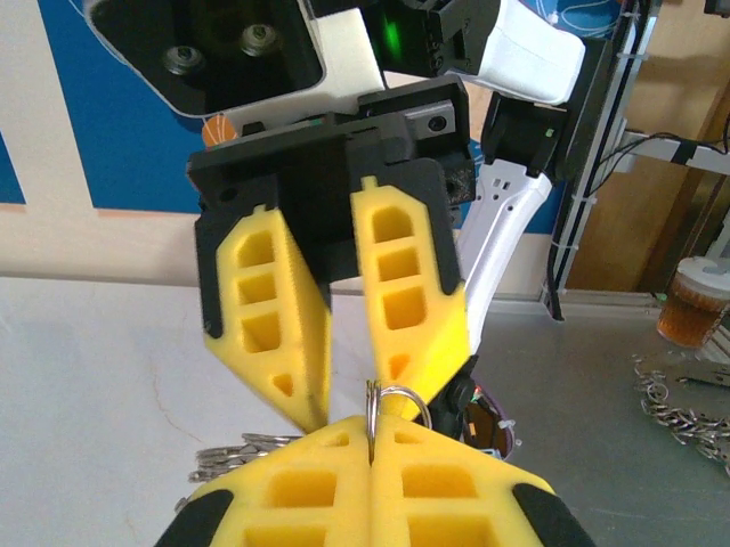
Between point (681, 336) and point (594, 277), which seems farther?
point (594, 277)

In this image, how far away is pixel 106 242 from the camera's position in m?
0.775

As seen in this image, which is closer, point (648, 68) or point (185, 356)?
point (185, 356)

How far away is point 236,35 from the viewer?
4.04 inches

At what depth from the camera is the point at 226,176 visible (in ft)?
0.460

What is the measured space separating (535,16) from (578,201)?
431 mm

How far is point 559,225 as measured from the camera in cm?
72.8

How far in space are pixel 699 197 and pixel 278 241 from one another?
41.92 inches

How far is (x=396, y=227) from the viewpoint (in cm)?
12.6

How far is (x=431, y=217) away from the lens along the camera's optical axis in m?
0.120

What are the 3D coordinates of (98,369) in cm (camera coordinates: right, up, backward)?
(-36.2, -13.2, -60.3)

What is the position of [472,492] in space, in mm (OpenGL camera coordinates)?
(16, -33, -66)

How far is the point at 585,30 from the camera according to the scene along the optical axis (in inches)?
23.67

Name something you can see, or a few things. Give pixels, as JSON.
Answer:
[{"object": "keyring", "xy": [373, 401]}]

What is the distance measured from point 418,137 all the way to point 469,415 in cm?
48.7

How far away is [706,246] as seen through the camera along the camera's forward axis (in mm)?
950

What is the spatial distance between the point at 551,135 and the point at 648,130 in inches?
22.86

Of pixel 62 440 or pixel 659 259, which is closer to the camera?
pixel 62 440
